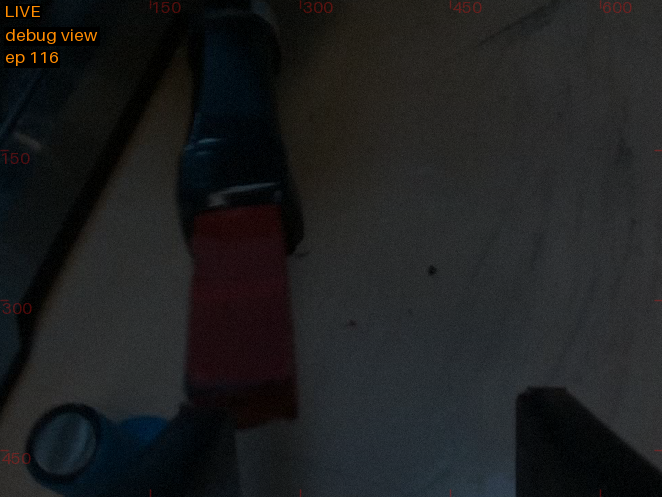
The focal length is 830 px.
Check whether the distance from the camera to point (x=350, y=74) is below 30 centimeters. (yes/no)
No

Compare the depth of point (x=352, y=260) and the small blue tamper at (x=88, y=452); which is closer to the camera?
The small blue tamper at (x=88, y=452)

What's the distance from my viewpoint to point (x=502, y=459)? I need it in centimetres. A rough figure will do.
Roughly 29 centimeters

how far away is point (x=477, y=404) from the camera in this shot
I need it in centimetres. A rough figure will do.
Roughly 30 centimeters

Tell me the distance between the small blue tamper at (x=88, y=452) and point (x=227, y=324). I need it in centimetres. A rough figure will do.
Roughly 9 centimeters

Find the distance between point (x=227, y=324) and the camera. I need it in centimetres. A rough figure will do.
Roughly 17 centimeters

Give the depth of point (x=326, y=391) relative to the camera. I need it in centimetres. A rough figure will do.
Roughly 31 centimeters

